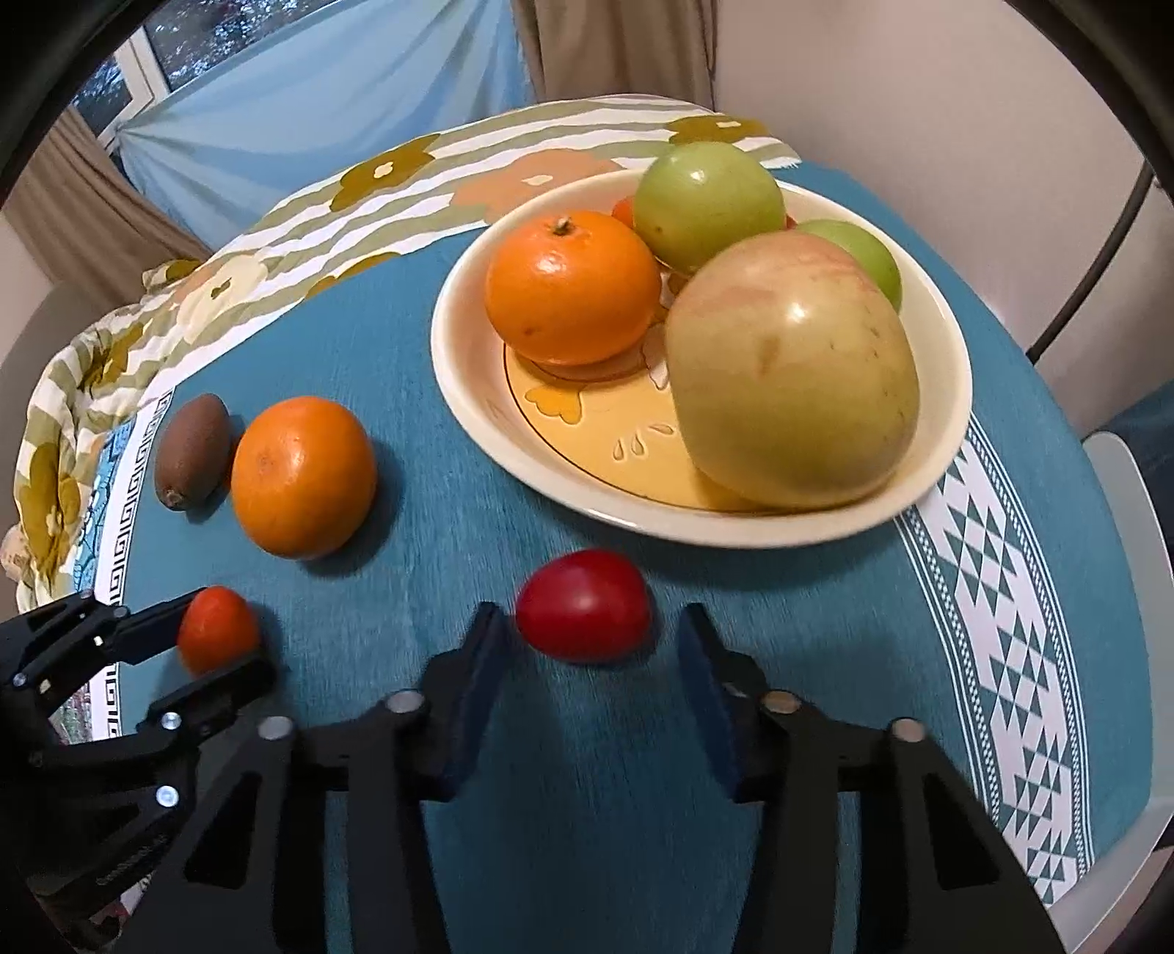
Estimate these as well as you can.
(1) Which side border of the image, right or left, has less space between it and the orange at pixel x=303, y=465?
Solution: left
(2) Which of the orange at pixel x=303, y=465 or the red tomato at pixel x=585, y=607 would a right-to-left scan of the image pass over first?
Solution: the red tomato
